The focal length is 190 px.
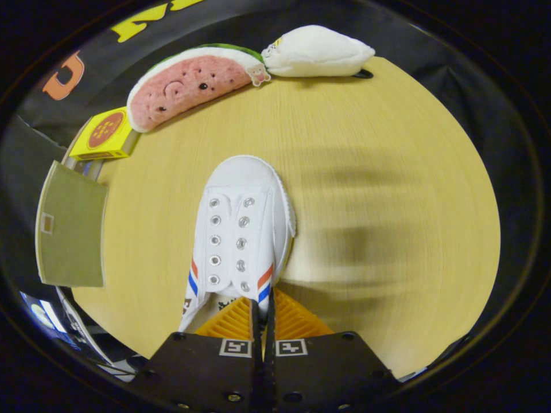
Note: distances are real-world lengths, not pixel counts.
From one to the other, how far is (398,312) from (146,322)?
1.155 feet

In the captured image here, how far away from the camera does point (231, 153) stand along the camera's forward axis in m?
0.219

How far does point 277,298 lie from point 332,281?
6.1 centimetres

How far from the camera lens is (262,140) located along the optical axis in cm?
21.5

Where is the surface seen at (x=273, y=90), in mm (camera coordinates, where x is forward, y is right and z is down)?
(241, -1, -213)

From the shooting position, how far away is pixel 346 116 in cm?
20.2

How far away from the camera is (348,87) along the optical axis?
217 mm

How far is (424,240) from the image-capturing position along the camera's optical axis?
5.66 inches

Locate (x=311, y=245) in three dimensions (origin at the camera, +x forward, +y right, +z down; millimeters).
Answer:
(170, 35, 42)

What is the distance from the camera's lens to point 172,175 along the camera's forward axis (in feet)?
0.772

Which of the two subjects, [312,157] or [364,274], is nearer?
[364,274]

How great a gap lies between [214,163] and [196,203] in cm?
6.4

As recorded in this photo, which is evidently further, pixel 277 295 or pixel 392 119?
pixel 392 119

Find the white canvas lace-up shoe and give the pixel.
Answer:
[243,230]

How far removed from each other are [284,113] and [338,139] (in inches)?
3.36

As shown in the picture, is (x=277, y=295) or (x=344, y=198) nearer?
(x=277, y=295)

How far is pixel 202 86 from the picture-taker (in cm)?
21.6

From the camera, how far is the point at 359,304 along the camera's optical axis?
14.1 cm
